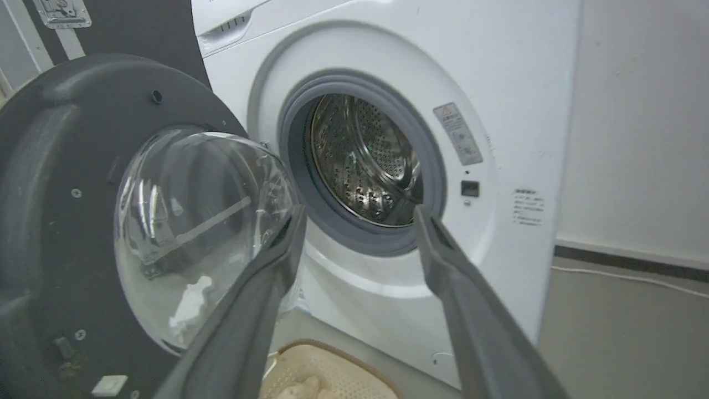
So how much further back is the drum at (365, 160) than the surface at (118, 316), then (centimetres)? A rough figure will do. Looks like 54 cm.
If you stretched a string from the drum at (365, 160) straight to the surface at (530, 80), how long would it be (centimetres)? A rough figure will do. They're about 53 cm apart.
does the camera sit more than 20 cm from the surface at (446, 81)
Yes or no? Yes.
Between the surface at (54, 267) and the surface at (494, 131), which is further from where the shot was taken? The surface at (494, 131) is more distant.
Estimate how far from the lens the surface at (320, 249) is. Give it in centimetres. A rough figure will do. Maybe 62 cm.
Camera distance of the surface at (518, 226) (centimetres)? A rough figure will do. Roughly 31 cm.
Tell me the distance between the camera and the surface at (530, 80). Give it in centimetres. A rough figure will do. Looks like 24 cm.
